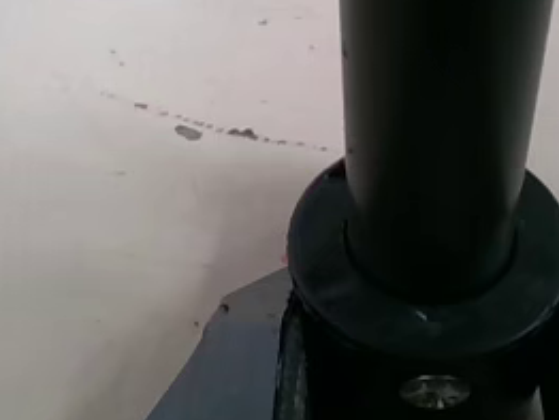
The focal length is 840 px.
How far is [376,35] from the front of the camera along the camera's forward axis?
0.204ft

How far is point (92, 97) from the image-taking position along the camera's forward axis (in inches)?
5.13

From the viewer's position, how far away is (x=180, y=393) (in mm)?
71

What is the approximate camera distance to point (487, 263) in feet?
0.245

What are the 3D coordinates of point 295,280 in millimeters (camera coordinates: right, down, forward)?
(2, 7, 80)

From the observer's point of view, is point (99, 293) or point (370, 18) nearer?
point (370, 18)

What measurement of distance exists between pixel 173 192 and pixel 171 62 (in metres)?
0.026

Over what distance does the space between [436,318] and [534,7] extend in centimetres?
2.9

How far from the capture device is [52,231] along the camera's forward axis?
4.52 inches

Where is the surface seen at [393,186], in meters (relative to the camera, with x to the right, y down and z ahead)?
(0.010, -0.002, 0.070)

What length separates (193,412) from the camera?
0.225 ft

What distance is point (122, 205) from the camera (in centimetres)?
11.7

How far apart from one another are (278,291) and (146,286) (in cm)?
3.0

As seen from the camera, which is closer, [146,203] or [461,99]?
[461,99]

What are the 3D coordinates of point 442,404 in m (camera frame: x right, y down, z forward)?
(0.015, 0.018, 0.079)

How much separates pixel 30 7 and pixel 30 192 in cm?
4.1

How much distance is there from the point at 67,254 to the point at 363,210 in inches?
2.04

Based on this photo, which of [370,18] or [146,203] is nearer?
[370,18]

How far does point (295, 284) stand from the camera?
0.080 meters

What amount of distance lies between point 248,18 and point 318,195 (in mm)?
62

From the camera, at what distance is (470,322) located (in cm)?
7.5
